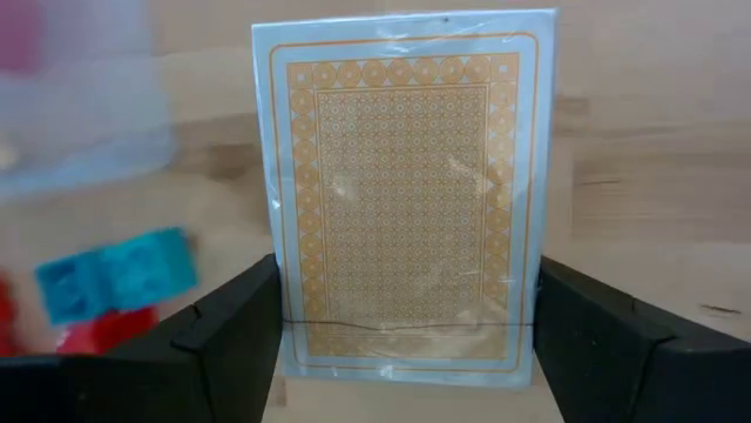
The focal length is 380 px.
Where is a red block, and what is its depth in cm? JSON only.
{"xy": [92, 336], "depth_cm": 17.9}
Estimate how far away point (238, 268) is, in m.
0.19
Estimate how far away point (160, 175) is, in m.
0.20
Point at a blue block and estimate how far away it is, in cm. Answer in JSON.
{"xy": [74, 286], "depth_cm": 19.0}
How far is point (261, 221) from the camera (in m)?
0.18
